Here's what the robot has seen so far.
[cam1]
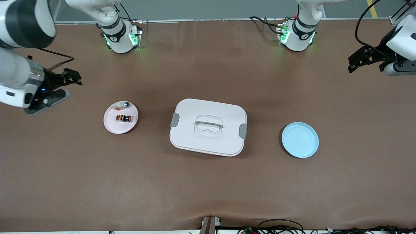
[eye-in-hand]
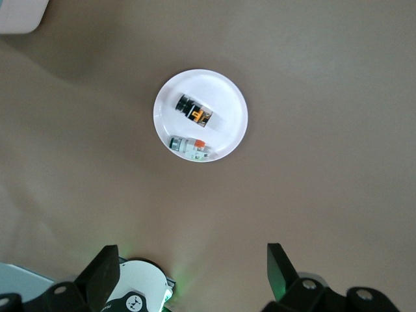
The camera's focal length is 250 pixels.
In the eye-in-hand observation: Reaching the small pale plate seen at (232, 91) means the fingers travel 0.057 m right, 0.146 m up and 0.323 m forward.
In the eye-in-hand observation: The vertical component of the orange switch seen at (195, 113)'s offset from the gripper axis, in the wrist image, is 0.105 m up.
